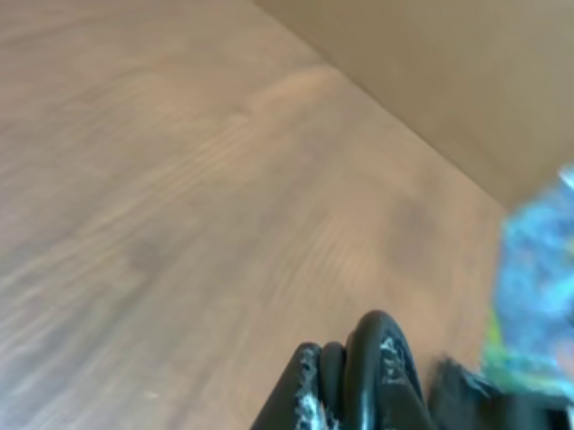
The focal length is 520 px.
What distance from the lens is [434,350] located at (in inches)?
22.86

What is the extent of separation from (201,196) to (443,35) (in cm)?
46.3

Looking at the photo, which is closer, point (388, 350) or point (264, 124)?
point (388, 350)

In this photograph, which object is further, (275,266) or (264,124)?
(264,124)

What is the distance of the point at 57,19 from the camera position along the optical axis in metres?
0.617

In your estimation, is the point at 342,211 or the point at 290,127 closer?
the point at 342,211

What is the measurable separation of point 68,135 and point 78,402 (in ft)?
0.848

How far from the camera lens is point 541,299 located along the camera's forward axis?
3.122ft

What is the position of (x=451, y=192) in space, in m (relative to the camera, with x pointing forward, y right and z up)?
(0.812, 0.269, 0.037)

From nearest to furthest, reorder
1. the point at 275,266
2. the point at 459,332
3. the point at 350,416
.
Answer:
the point at 350,416, the point at 275,266, the point at 459,332

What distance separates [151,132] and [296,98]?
9.84 inches

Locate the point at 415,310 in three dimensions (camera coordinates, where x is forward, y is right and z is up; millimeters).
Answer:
(606, 154, -114)

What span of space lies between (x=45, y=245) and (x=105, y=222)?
5.4cm

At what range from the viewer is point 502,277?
3.175 feet

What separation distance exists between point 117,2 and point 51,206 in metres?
0.347

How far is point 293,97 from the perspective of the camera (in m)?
0.755

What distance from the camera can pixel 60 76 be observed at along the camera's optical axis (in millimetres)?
568

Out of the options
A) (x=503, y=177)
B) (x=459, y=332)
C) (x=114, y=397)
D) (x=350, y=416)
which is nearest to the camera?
(x=350, y=416)

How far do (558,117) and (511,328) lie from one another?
1.571ft

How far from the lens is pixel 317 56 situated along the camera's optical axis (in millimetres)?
863

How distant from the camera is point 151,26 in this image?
692 millimetres

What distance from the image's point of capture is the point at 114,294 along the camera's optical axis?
45.1cm

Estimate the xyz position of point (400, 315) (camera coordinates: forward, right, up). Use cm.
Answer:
(59.0, 13.3, -11.6)
